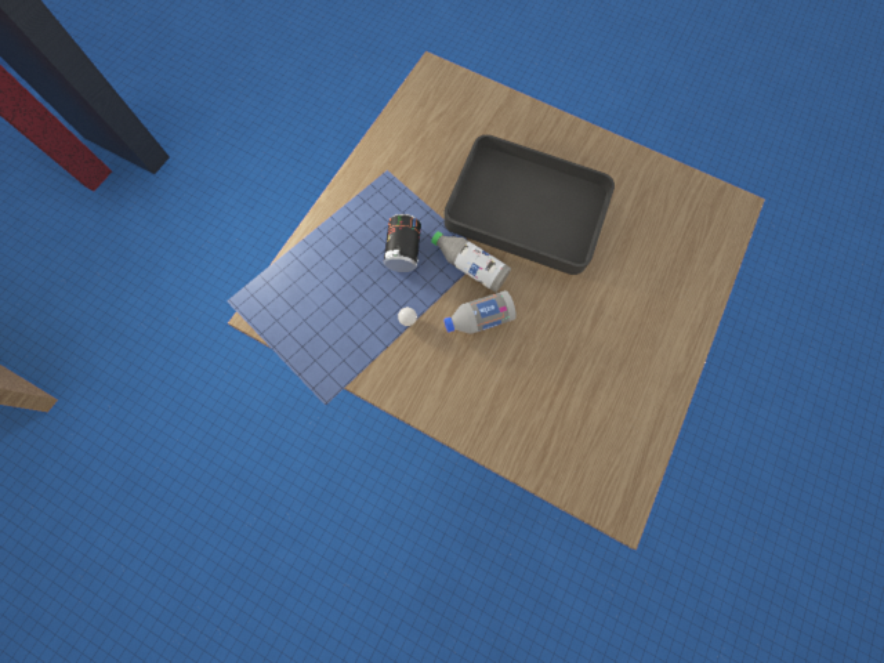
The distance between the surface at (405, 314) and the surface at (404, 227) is 19.1 cm.
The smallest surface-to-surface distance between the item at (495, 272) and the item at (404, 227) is 2.6 cm.
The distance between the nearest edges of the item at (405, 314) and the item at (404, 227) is 9.1 cm.
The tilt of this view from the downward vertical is 18 deg.
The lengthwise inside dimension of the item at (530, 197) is 33.5 cm.
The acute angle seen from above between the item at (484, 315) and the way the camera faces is 67 deg.
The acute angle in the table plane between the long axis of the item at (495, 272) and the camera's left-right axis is 35 deg.
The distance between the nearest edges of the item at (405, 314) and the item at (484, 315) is 5.9 cm.
